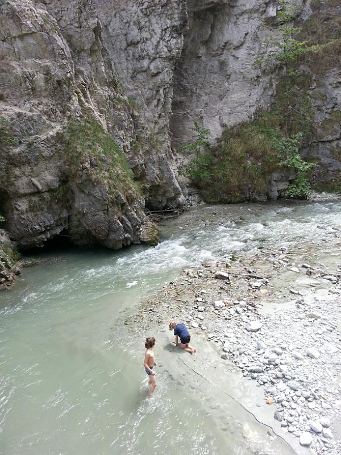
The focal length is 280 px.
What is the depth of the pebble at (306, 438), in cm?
464.8
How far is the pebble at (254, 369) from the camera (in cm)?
608.2
